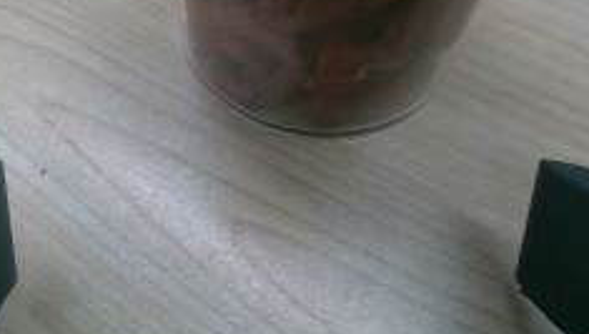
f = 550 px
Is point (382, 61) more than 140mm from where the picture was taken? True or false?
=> False
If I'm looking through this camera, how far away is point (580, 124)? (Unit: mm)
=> 108mm
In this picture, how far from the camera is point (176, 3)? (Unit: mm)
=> 107mm
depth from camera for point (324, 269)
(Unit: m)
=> 0.087m
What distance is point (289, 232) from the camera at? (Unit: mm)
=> 89mm
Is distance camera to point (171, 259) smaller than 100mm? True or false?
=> True
